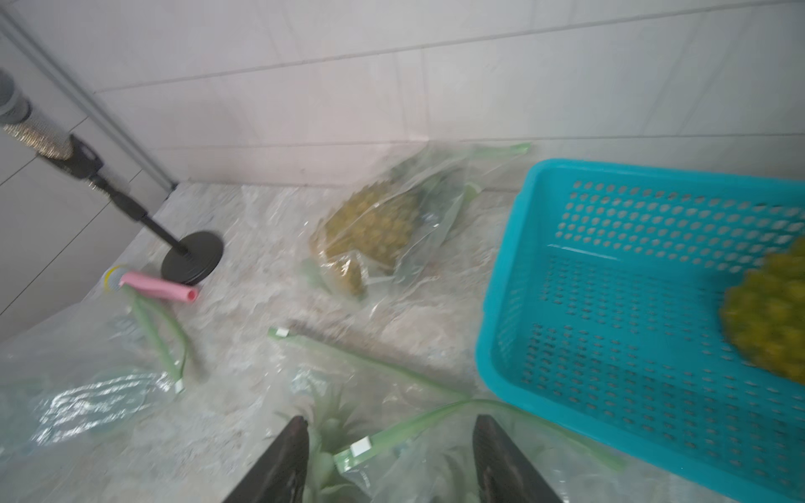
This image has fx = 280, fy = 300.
To tow the green zip strip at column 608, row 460 further from the centre of the photo, which side of it should the rope be tied to, left or right?
right
If the pineapple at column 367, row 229 is towed to the right on screen, is it being pulled toward the green zip strip?
yes
